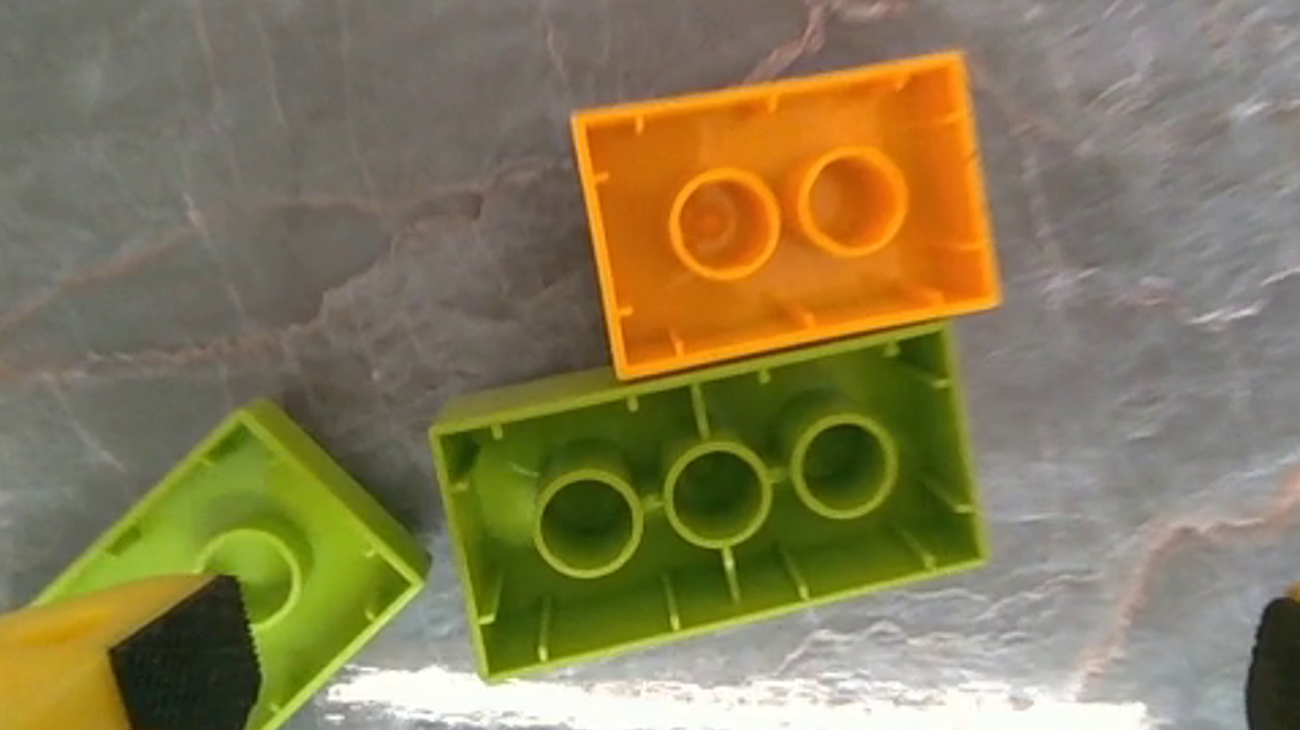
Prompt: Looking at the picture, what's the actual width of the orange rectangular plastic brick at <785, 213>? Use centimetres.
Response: 3.1

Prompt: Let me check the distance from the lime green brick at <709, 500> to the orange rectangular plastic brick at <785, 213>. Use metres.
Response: 0.037

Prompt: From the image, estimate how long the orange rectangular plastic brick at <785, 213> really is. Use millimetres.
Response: 47

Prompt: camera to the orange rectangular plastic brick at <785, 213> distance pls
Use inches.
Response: 5.2

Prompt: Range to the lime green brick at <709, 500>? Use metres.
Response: 0.135

